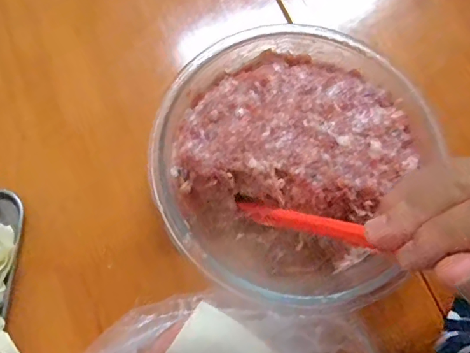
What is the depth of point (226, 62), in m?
0.248
